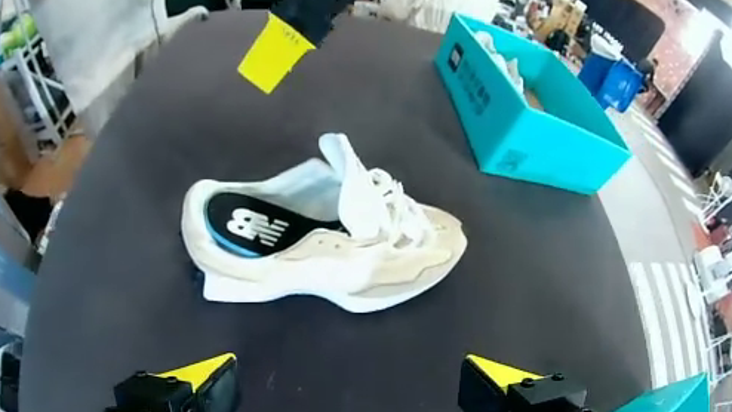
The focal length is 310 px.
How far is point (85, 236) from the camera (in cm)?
29.9
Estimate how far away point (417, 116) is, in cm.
49.5
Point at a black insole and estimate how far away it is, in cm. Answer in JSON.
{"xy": [246, 224], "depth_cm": 25.0}
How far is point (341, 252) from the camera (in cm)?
24.6
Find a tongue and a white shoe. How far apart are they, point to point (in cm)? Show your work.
Tongue: at (362, 208), depth ~ 23.0 cm
White shoe: at (332, 231), depth ~ 23.3 cm
Gap in the image plane ~ 2.8 cm
Depth gap = 23.3 - 23.0 = 0.3 cm
Total distance = sqrt(gap in the image plane**2 + depth gap**2) = sqrt(2.8**2 + 0.3**2) = 2.8 cm
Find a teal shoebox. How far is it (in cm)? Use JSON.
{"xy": [565, 145], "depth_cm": 38.6}
